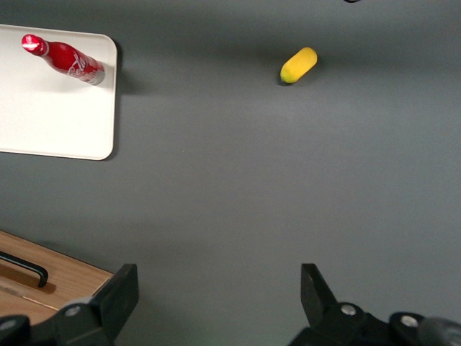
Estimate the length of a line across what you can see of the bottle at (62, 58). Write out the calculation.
Real size ≈ 4.7 cm
Opposite edges: (57, 70), (69, 45)
Size in pixels = √((69 − 57)² + (70 − 45)²) = 28 px
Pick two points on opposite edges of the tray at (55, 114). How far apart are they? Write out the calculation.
Real size ≈ 26.6 cm
Opposite edges: (52, 155), (59, 31)
Size in pixels = √((59 − 52)² + (155 − 31)²) = 124 px
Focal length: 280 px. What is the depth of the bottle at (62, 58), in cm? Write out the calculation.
Distance from the camera = focal length × real size / size in pixels = 280 × 4.7 / 28 = 47.0 cm
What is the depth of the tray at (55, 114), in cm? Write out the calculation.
Distance from the camera = focal length × real size / size in pixels = 280 × 26.6 / 124 = 60.1 cm
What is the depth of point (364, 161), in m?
0.627
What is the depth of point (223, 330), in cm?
67.2
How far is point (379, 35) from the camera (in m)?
0.596
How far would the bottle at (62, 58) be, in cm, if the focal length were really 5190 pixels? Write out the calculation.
Distance from the camera = focal length × real size / size in pixels = 5190 × 4.7 / 28 = 871.2 cm
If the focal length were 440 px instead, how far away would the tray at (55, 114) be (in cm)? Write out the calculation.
Distance from the camera = focal length × real size / size in pixels = 440 × 26.6 / 124 = 94.4 cm
